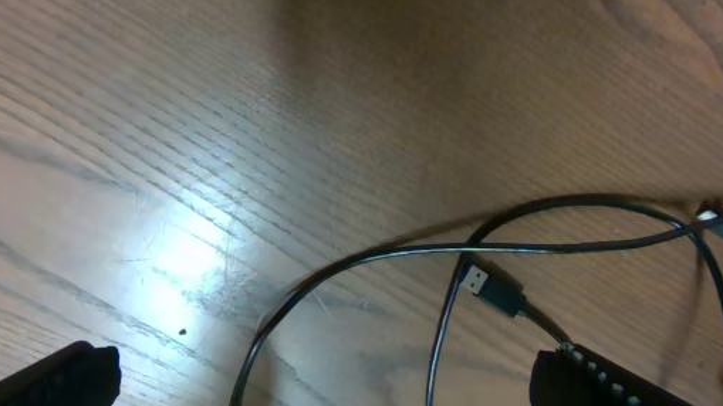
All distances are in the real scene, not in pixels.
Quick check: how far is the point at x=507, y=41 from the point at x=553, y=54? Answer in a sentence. A string stretched from the point at x=507, y=41 to the point at x=553, y=54 would measure 2.4 centimetres.
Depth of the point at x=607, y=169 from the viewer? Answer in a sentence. The estimated depth of the point at x=607, y=169 from the camera is 24.7 centimetres.
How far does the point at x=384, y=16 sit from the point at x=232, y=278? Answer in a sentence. Between the point at x=232, y=278 and the point at x=384, y=16, the distance is 15.1 centimetres.
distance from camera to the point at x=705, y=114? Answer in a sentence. Seen from the camera, the point at x=705, y=114 lies at a depth of 24.4 centimetres.
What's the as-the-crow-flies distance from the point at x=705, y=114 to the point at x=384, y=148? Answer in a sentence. A straight line from the point at x=705, y=114 to the point at x=384, y=148 would be 16.4 centimetres long.
